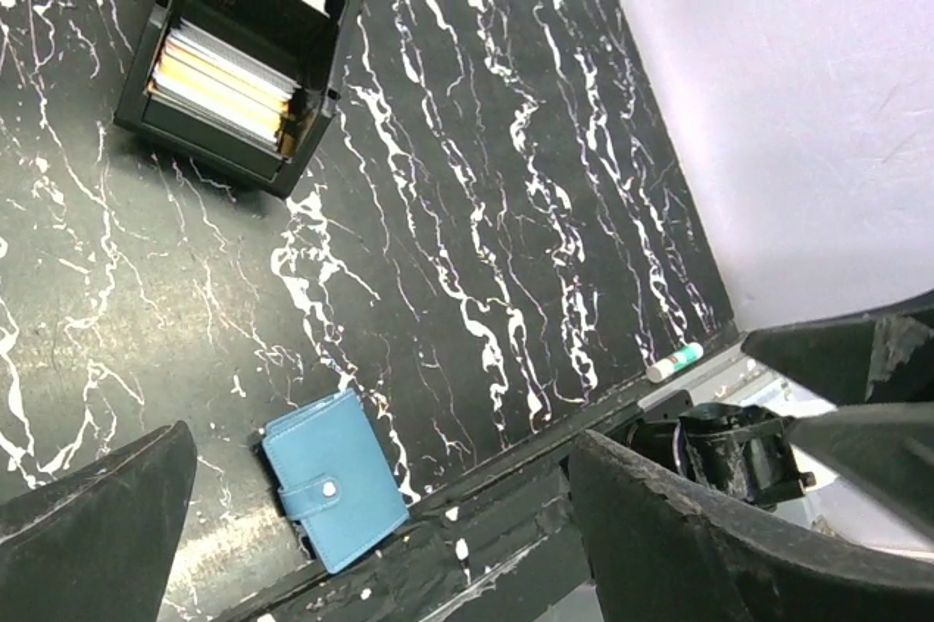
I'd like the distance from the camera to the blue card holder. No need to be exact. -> 0.44 meters.
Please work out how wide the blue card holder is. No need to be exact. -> 0.08 meters.
